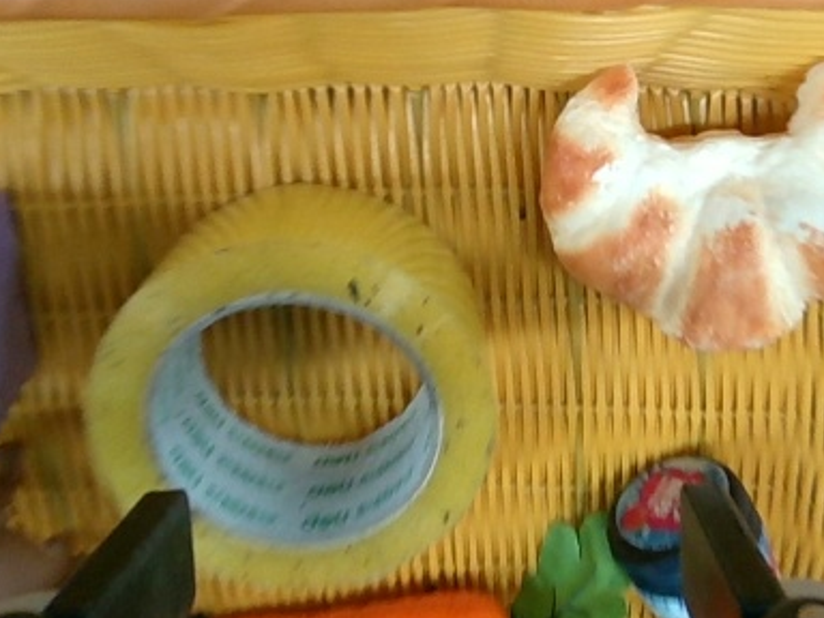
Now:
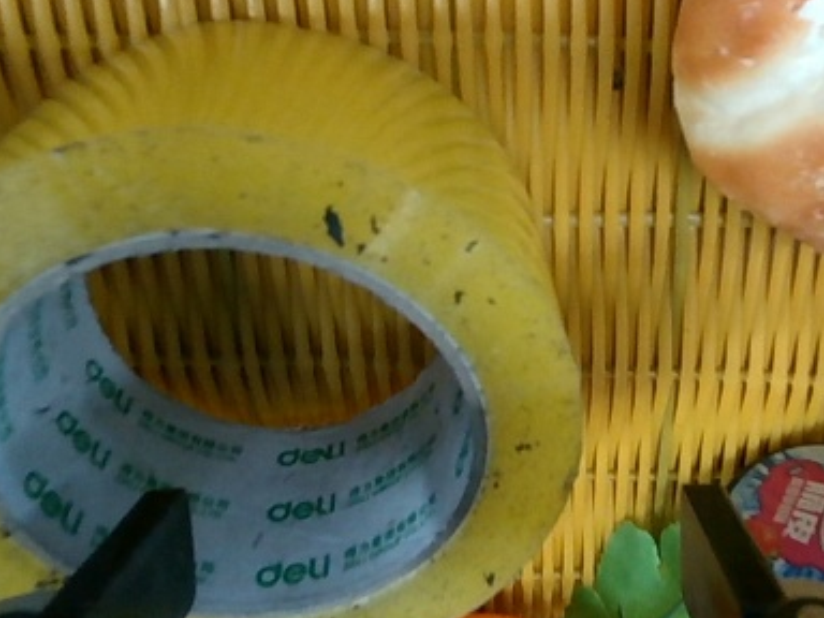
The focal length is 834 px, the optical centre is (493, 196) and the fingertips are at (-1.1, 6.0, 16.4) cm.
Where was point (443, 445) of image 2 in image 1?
[418, 438]
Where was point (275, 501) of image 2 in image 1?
[314, 484]
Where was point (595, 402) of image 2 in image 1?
[526, 428]
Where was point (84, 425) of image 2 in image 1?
[198, 429]
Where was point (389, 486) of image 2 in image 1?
[386, 470]
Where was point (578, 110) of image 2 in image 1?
[500, 232]
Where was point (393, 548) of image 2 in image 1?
[387, 501]
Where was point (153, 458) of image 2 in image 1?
[237, 455]
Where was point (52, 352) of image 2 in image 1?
[182, 382]
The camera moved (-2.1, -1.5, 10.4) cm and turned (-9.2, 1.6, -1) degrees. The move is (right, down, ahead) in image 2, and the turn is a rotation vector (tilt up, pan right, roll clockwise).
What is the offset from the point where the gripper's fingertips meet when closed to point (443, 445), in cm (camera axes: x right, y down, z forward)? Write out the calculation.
Same point in image 1: (418, 438)
Lens distortion: small
Without the rotation = (418, 438) rotated by (9.2, -1.6, 1) degrees = (394, 297)
Shift in y = 297 - 445 = -148 px
Pixels from centre = 297 - 196 = 101 px
Depth = (focal length · move down - pixels from centre · move ahead) / shift = (834 · (-1.5) - 101 · 10.4) / (-148) = (-1251 - 1050.4) / (-148) = -2301.4 / (-148) = 15.6 cm
Right of the camera = (x - centre x) · depth / focal length = (443 - 493) · 15.6 / 834 = -0.9 cm
Down from the camera = (y - centre y) · depth / focal length = (445 - 196) · 15.6 / 834 = 4.7 cm
From the fingertips = (right, down, depth) - fingertips = (-0.9, 4.7, 15.6) - (-1.1, 6.0, 16.4) = (0.2, -1.3, -0.8) cm
Between the fingers? maybe
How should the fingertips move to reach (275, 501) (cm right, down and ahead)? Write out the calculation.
Same point in image 1: (314, 484)
Lens distortion: small
Without the rotation = (314, 484) rotated by (9.2, -1.6, 1) degrees = (294, 339)
Shift in y = 339 - 501 = -162 px
Pixels from centre = 339 - 196 = 143 px
Depth = (focal length · move down - pixels from centre · move ahead) / shift = (834 · (-1.5) - 143 · 10.4) / (-162) = (-1251 - 1487.2) / (-162) = -2738.2 / (-162) = 16.9 cm
Right of the camera = (x - centre x) · depth / focal length = (275 - 493) · 16.9 / 834 = -4.4 cm
Down from the camera = (y - centre y) · depth / focal length = (501 - 196) · 16.9 / 834 = 6.2 cm
From the fingertips = (right, down, depth) - fingertips = (-4.4, 6.2, 16.9) - (-1.1, 6.0, 16.4) = (-3.3, 0.2, 0.5) cm
Between the fingers? maybe
